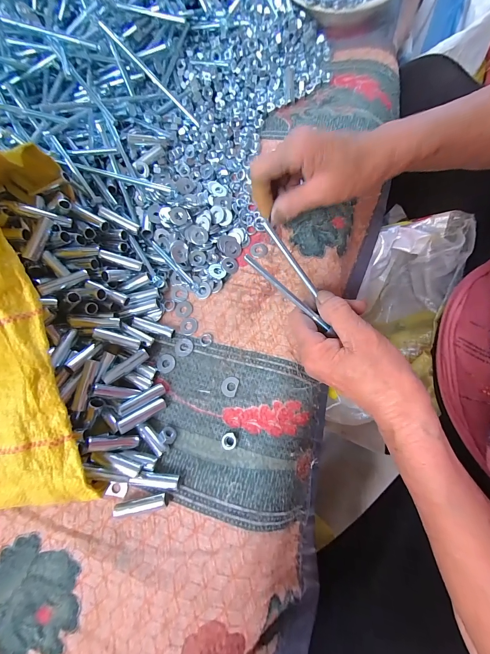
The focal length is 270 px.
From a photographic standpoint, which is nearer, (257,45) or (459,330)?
(459,330)

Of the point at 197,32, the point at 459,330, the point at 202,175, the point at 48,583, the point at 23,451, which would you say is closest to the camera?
the point at 23,451

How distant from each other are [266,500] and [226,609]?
0.076m

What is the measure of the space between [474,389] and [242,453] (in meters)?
0.232

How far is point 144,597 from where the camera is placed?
0.199 meters

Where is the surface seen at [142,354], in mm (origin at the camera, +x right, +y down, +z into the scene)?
(-97, 26, 257)

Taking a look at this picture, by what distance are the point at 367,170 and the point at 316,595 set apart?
37.0 cm

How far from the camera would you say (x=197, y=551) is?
0.209 metres

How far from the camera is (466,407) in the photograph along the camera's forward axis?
0.268 m

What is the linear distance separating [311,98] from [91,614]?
56.4 cm

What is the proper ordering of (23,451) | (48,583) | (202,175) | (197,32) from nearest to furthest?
(23,451)
(48,583)
(202,175)
(197,32)

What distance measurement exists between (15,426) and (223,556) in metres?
0.178

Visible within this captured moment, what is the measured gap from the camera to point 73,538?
8.61 inches

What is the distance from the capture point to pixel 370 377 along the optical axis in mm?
196

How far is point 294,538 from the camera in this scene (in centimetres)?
25.2

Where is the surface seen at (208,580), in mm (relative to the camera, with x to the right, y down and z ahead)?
(-27, 187, 201)

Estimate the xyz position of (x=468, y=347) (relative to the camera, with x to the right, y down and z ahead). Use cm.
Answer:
(22.7, 2.1, 27.6)

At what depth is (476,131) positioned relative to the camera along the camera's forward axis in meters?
0.231

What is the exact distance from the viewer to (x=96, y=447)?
0.215 metres

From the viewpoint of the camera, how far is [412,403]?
19.1cm

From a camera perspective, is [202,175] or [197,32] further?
[197,32]
